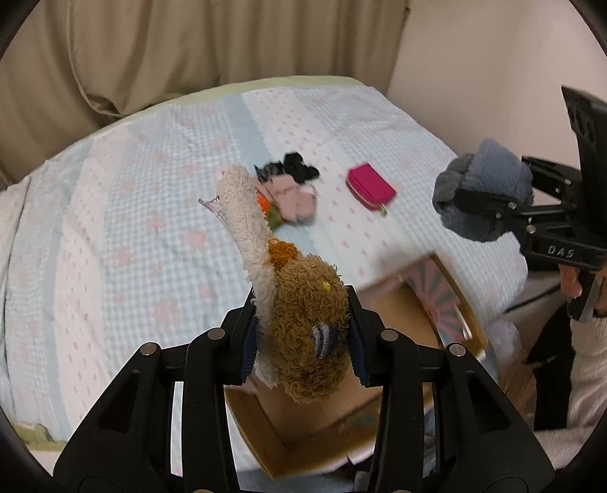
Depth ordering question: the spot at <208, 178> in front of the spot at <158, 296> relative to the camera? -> No
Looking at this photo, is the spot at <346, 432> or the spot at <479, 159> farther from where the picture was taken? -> The spot at <346, 432>
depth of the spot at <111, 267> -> 0.33 m
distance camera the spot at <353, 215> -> 0.45 m
